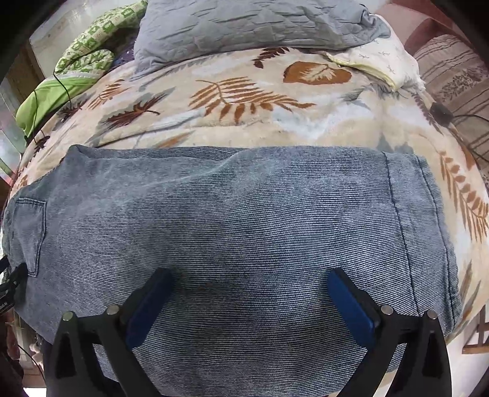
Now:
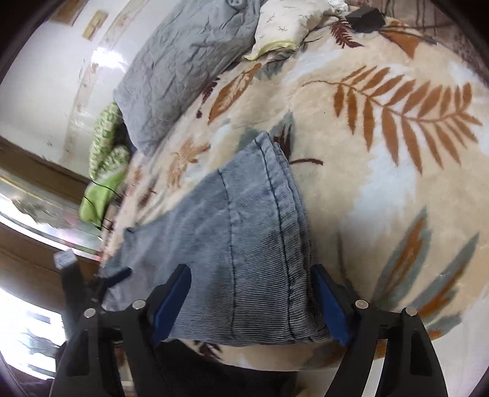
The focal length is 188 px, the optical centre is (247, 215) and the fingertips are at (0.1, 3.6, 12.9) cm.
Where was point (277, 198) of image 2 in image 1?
[440, 222]
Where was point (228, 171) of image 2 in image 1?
[394, 165]
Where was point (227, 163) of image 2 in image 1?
[394, 156]
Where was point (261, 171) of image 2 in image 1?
[422, 189]
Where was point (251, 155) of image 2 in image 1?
[412, 167]
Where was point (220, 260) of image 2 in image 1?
[394, 270]
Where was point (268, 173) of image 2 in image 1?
[433, 196]
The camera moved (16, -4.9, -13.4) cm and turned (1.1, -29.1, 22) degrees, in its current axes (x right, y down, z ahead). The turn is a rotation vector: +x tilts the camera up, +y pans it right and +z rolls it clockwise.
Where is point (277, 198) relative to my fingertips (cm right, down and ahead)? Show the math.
Match in image 1: (440, 222)
Lens distortion: too large to triangulate
Depth by eye ≈ 13.9 cm
Right of the camera = (x - centre x) · depth / focal length = (277 - 247) · 13.9 / 188 = 2.2 cm
Down from the camera = (y - centre y) · depth / focal length = (198 - 215) · 13.9 / 188 = -1.3 cm
From the fingertips = (right, down, depth) - fingertips = (2.2, -1.3, 13.9) - (0.1, 3.6, 12.9) = (2.1, -4.9, 1.0) cm
Between the fingers? no
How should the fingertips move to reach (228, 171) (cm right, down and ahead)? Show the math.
Match in image 1: (394, 165)
Lens distortion: too large to triangulate
Depth by eye ≈ 18.6 cm
Right of the camera = (x - centre x) · depth / focal length = (228 - 247) · 18.6 / 188 = -1.9 cm
Down from the camera = (y - centre y) · depth / focal length = (171 - 215) · 18.6 / 188 = -4.4 cm
From the fingertips = (right, down, depth) - fingertips = (-1.9, -4.4, 18.6) - (0.1, 3.6, 12.9) = (-2.0, -8.0, 5.7) cm
Between the fingers? no
